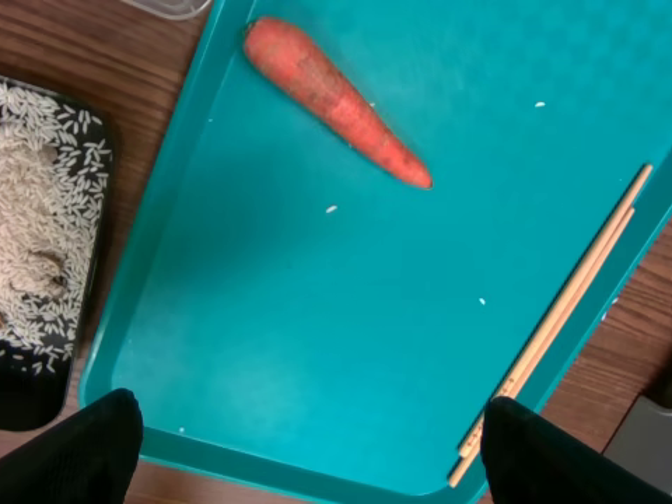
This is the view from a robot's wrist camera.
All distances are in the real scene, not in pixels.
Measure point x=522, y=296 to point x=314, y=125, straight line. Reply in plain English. The distance from point x=522, y=296 to point x=314, y=125 is 185 mm.
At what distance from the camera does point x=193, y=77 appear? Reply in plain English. Point x=193, y=77 lies at roughly 225 mm from the camera.
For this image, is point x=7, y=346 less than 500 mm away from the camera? yes
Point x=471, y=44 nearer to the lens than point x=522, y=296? yes
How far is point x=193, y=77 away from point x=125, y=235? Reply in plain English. Between point x=193, y=77 and point x=125, y=235, the distance is 100 mm.
